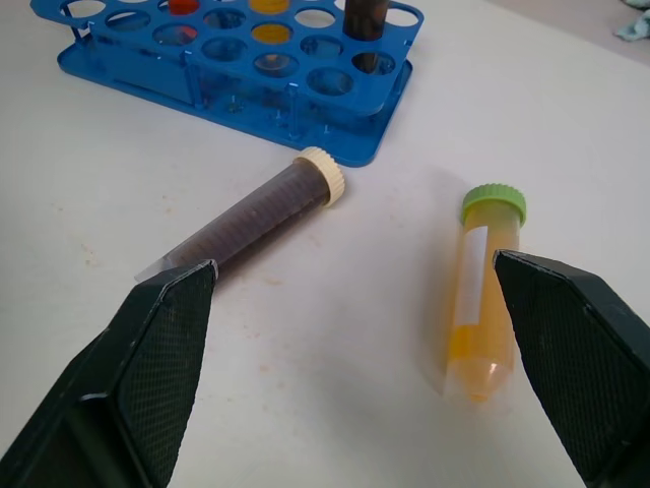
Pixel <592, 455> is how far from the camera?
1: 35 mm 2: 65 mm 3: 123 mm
2: 65 mm
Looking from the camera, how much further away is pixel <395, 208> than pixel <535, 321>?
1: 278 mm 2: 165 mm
2: 165 mm
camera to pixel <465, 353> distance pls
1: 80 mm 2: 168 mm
2: 168 mm
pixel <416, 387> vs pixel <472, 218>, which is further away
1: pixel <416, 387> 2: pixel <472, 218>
2: pixel <472, 218>
